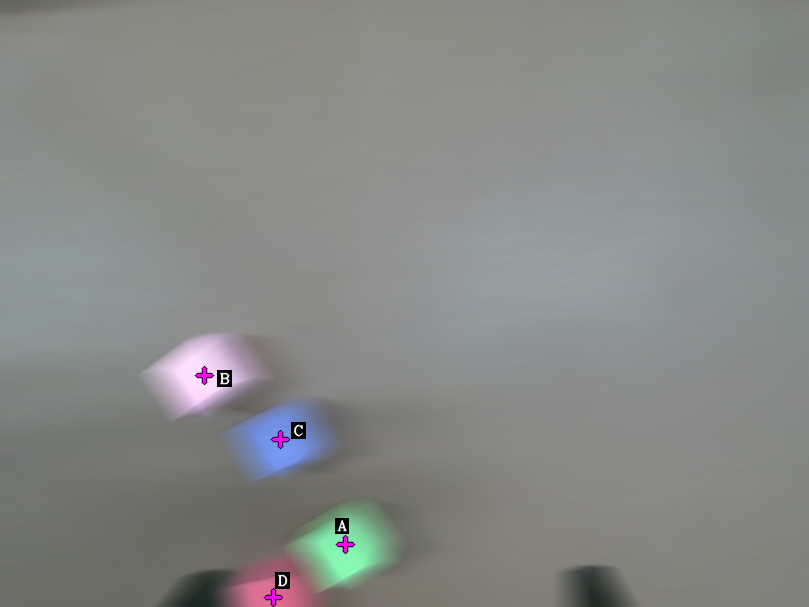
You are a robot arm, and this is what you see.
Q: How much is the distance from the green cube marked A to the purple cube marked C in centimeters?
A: 12.4 cm
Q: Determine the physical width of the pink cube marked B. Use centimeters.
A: 8.1 cm
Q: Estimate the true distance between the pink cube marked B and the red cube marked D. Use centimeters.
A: 23.5 cm
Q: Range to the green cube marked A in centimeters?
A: 58.5 cm
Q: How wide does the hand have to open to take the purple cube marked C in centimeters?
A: 7.1 cm
